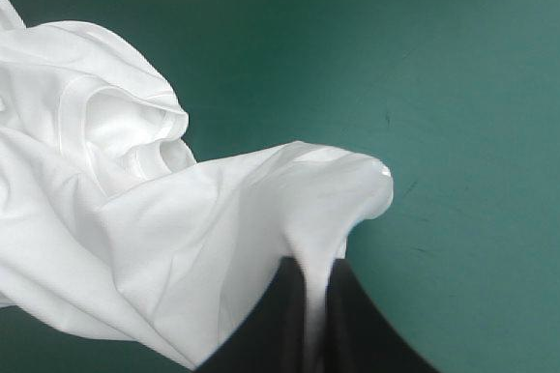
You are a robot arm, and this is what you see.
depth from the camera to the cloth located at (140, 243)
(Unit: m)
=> 0.270 meters
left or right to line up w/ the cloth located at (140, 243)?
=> left
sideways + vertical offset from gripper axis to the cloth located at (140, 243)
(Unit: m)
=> 0.096 meters left and 0.062 meters down
